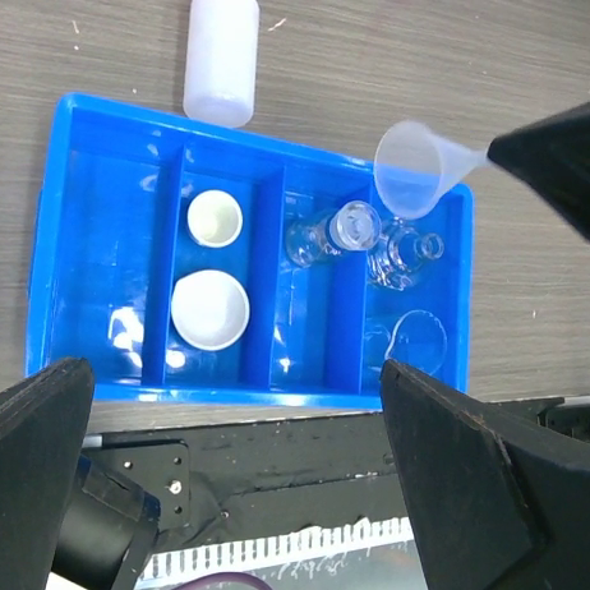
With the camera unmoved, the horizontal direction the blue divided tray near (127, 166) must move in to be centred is right.
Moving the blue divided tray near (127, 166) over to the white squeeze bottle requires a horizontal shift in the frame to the right.
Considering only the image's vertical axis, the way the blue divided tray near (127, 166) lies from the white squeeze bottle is down.
